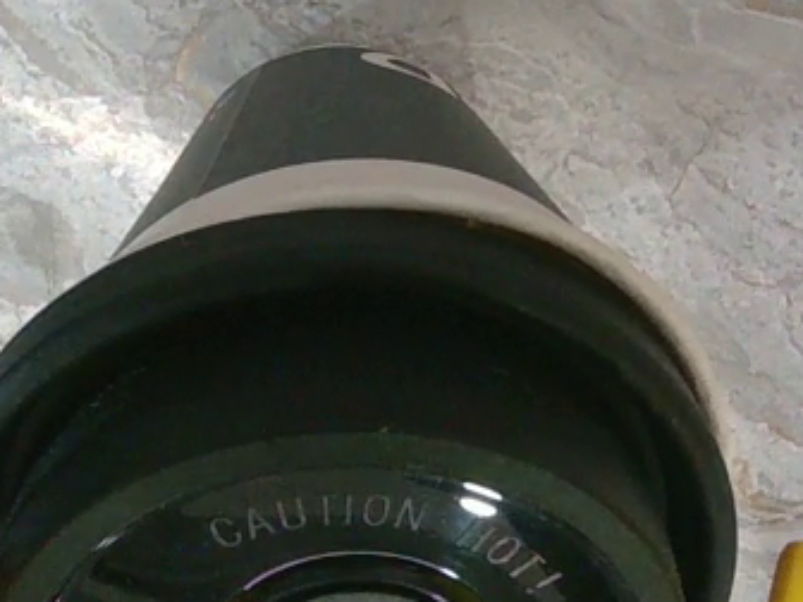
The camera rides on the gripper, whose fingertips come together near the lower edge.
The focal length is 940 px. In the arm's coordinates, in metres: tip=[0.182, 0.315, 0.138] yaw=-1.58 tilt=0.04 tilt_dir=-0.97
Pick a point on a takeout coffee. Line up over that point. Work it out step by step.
Takeout coffee: pixel (340, 502)
Spot straight below the gripper: (379, 595)
Gap right in the picture ≈ -0.003 m
Gap up in the picture ≈ 0.018 m
Picture right, in the arm's axes = (cos(yaw), sin(yaw)) = (cos(-1.58), sin(-1.58)) = (-0.009, -1.000)
Picture up, in the arm's axes = (-sin(yaw), cos(yaw)) = (1.000, -0.009)
Move = gap right × picture right + gap up × picture up = -0.003 × (-0.009, -1.000) + 0.018 × (1.000, -0.009) = (0.018, 0.003) m
Goal = tip + move = (0.182, 0.315) + (0.018, 0.003) = (0.200, 0.318) m
Distance to move = √(0.018² + 0.003²) = 0.018 m
Already lined up (within 0.02 m)? 0.018 < 0.02, so yes
